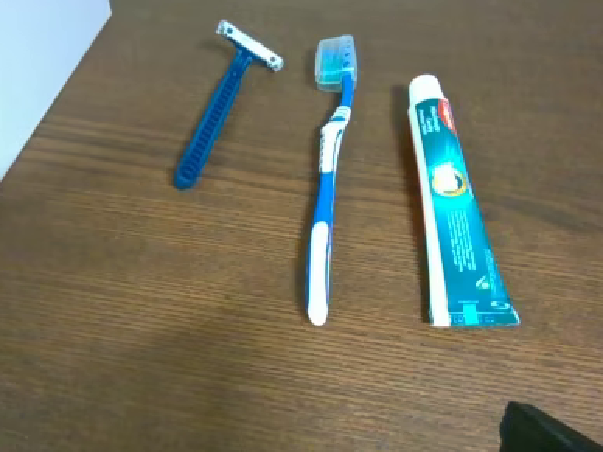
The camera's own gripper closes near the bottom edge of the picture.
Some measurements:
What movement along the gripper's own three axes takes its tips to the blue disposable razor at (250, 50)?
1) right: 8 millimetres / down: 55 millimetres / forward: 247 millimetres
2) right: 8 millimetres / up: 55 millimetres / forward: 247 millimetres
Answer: 2) right: 8 millimetres / up: 55 millimetres / forward: 247 millimetres
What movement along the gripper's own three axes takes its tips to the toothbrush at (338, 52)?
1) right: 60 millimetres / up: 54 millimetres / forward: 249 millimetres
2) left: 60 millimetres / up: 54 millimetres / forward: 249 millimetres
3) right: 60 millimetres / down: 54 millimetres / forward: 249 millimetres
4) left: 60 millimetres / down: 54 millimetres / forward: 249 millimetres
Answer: 1) right: 60 millimetres / up: 54 millimetres / forward: 249 millimetres
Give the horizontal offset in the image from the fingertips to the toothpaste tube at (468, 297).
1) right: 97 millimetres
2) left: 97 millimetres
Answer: 1) right: 97 millimetres
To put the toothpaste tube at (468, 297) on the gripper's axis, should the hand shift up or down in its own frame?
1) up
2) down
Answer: 2) down
